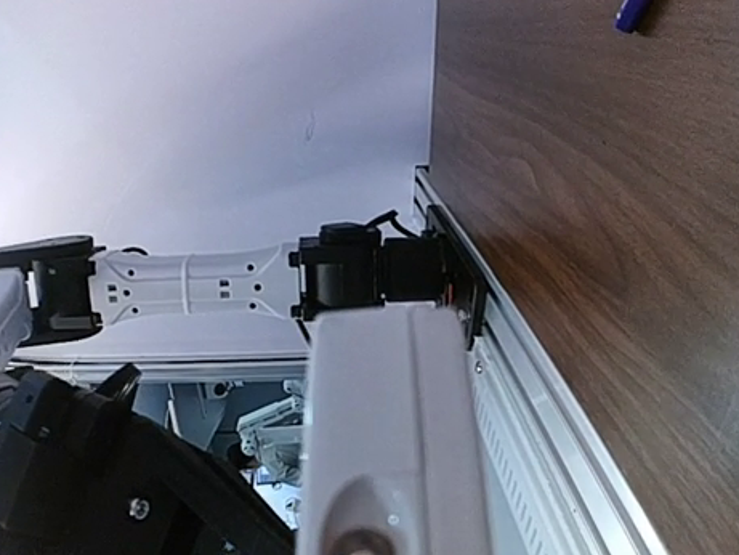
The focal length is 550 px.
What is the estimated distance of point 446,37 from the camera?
0.523 metres

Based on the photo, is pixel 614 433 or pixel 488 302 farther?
pixel 488 302

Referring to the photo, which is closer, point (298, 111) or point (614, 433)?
point (614, 433)

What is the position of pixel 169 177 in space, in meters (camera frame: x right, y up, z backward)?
(-0.256, 0.130, -0.660)

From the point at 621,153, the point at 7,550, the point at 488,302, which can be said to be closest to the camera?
the point at 7,550

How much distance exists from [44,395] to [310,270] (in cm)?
34.4

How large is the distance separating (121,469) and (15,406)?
3.5 centimetres

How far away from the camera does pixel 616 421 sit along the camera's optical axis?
233 millimetres

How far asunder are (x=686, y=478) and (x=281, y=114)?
584mm

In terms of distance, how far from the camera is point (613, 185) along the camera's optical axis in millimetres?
234

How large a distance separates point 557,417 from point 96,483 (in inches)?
9.83

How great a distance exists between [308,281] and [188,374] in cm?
41.0

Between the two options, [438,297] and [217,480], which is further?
[438,297]

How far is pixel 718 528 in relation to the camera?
152mm

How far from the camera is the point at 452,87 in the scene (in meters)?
0.512

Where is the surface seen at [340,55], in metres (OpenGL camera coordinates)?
(-0.035, 0.262, -0.608)

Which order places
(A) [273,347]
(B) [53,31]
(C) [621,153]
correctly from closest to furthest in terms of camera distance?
(C) [621,153], (B) [53,31], (A) [273,347]

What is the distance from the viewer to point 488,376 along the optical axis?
1.361 feet

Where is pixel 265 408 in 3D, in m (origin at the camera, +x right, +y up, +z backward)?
(-0.270, -0.335, -1.363)

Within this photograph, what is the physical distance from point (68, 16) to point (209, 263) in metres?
0.406

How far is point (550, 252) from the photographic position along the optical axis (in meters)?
0.309

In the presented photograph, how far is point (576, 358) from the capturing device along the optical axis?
27.5 centimetres

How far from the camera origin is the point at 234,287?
18.27 inches
